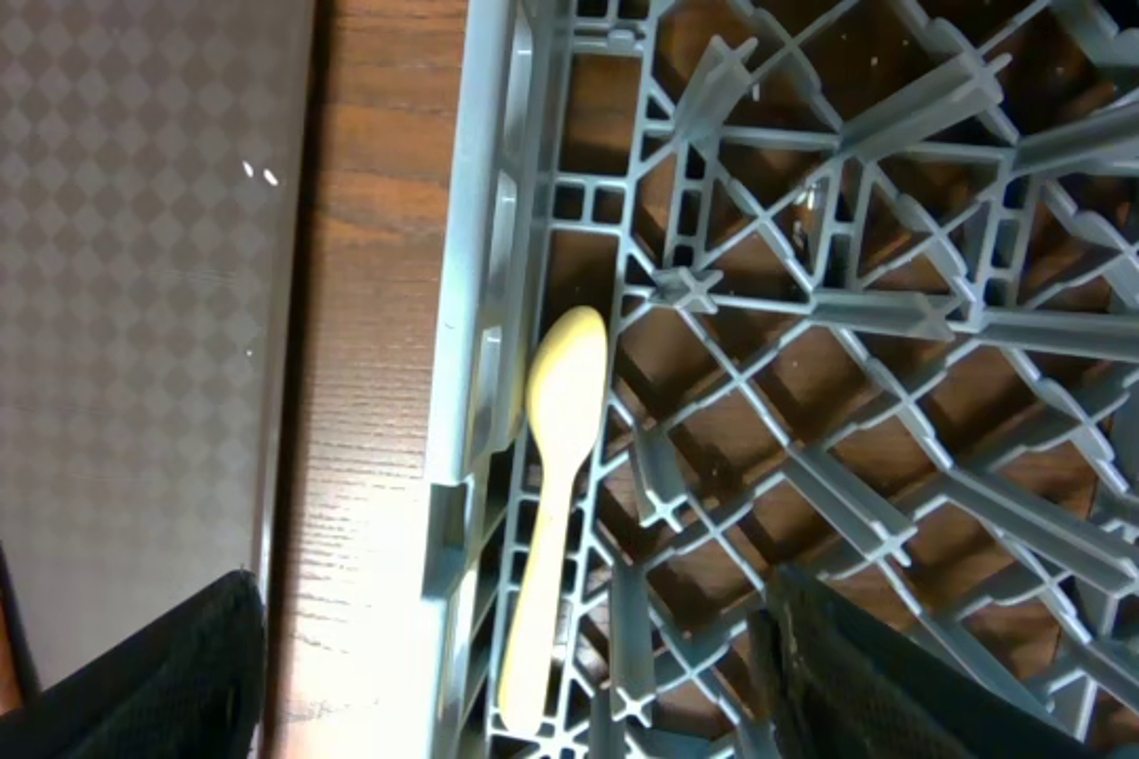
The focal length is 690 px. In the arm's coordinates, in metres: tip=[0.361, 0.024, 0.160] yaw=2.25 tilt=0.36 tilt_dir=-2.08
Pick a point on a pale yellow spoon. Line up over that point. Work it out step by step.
Pale yellow spoon: at (564, 401)
Where the gripper would land: (558, 446)
Offset right in the image ≈ 0.002 m
Offset up in the image ≈ 0.015 m
Image right, in the arm's axes = (cos(yaw), sin(yaw)) = (cos(2.25), sin(2.25)) = (-0.628, 0.778)
Image up, in the arm's axes = (-sin(yaw), cos(yaw)) = (-0.778, -0.628)
Move = offset right × image right + offset up × image up = 0.002 × (-0.628, 0.778) + 0.015 × (-0.778, -0.628) = (-0.013, -0.008) m
Goal = tip + move = (0.361, 0.024) + (-0.013, -0.008) = (0.348, 0.016) m
Length of the move = √((-0.013)² + (-0.008)²) = 0.015 m
Lined up before moving (within 0.02 m)? 0.015 < 0.02, so yes
